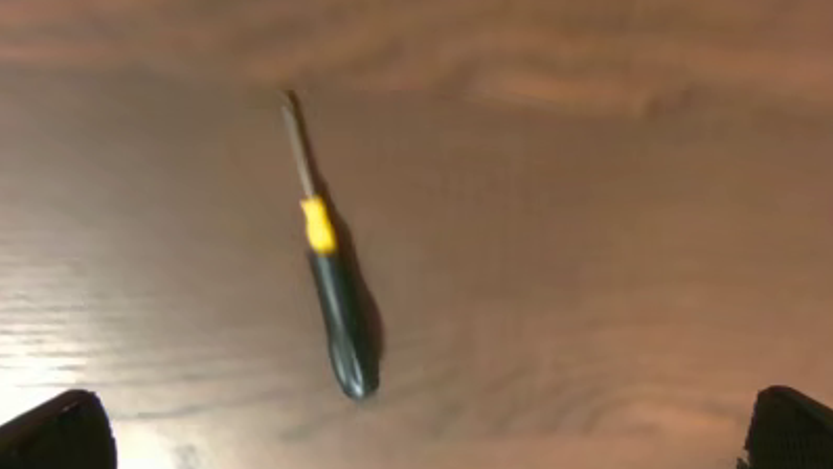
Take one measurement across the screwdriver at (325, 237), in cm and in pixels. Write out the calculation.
Physical size: about 14.5 cm
Edge pixels: (296, 99), (360, 398)
Size in the image = sqrt((360 - 296)^2 + (398 - 99)^2) = 306 px
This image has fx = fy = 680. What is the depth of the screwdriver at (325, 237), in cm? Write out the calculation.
Distance = focal length * physical size / size in the image = 680 * 14.5 / 306 = 32.2 cm
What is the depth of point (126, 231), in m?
0.31
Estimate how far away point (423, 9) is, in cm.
32.2
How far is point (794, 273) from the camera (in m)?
0.39
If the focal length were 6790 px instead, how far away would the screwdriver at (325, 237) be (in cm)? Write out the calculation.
Distance = focal length * physical size / size in the image = 6790 * 14.5 / 306 = 321.7 cm
